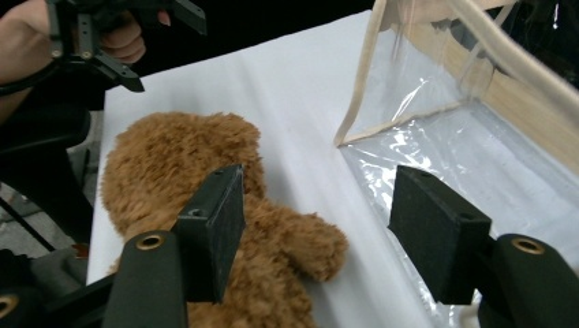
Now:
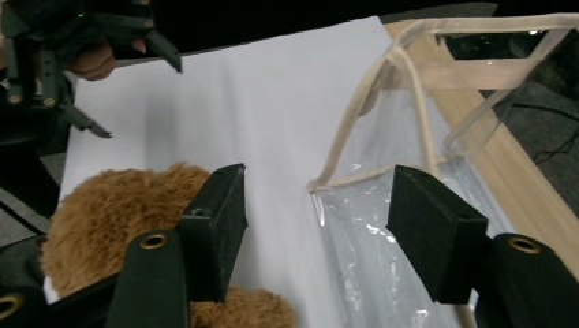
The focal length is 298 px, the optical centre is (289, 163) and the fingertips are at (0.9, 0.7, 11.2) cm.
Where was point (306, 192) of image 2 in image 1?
[334, 146]
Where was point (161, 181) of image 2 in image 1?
[206, 119]
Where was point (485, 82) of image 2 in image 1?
[486, 1]
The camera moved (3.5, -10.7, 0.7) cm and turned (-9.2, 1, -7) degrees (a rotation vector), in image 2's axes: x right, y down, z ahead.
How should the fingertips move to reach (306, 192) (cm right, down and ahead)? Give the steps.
Same point in image 1: (334, 146)
Lens distortion: small
Corrected for the turn = (334, 146) rotated by (9.2, -1, 7) degrees = (334, 103)
Shift in y = 103 − 192 = -89 px
Pixels from centre = 103 − 163 = -60 px
Depth = (focal length × move down − pixels from centre × move ahead) / shift = (298 × (-10.7) − (-60) × 0.7) / (-89) = (-3188.6 − (-42)) / (-89) = -3146.6 / (-89) = 35.4 cm
Right of the camera = (x − centre x) × depth / focal length = (306 − 289) × 35.4 / 298 = 2.0 cm
Down from the camera = (y − centre y) × depth / focal length = (192 − 163) × 35.4 / 298 = 3.4 cm
From the fingertips = (right, down, depth) − fingertips = (2.0, 3.4, 35.4) − (0.9, 0.7, 11.2) = (1.1, 2.7, 24.2) cm
Would closing now pinch that exact spot? no
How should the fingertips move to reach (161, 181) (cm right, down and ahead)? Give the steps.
Same point in image 1: (206, 119)
Lens distortion: small
Corrected for the turn = (206, 119) rotated by (9.2, -1, 7) degrees = (206, 57)
Shift in y = 57 − 181 = -124 px
Pixels from centre = 57 − 163 = -106 px
Depth = (focal length × move down − pixels from centre × move ahead) / shift = (298 × (-10.7) − (-106) × 0.7) / (-124) = (-3188.6 − (-74.2)) / (-124) = -3114.4 / (-124) = 25.1 cm
Right of the camera = (x − centre x) × depth / focal length = (161 − 289) × 25.1 / 298 = -10.8 cm
Down from the camera = (y − centre y) × depth / focal length = (181 − 163) × 25.1 / 298 = 1.5 cm
From the fingertips = (right, down, depth) − fingertips = (-10.8, 1.5, 25.1) − (0.9, 0.7, 11.2) = (-11.7, 0.8, 13.9) cm
Would closing now pinch that exact spot? no
